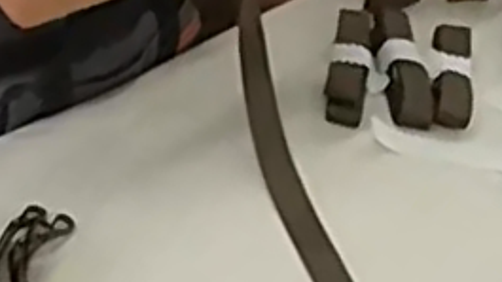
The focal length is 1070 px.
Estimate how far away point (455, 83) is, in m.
1.19
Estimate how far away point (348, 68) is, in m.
1.17
